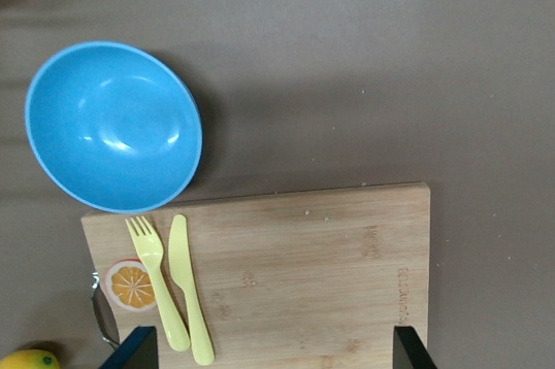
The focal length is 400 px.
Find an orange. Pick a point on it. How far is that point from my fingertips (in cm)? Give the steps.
Where the fingertips would meet: pixel (276, 334), depth ≈ 16.4 cm
Orange: pixel (129, 290), depth ≈ 39.4 cm
Ahead = object depth - fingertip depth = 39.4 - 16.4 = 23.0 cm
Right of the fingertips ≈ -16.0 cm
Down from the fingertips ≈ 4.3 cm
Distance = sqrt(ahead^2 + right^2 + down^2) = sqrt(23.0^2 + (-16.0)^2 + 4.3^2) = 28.3 cm
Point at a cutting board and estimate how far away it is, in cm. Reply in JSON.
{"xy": [308, 276], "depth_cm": 39.6}
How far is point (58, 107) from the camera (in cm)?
31.4
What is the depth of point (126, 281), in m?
0.391
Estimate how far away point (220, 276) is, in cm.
39.5
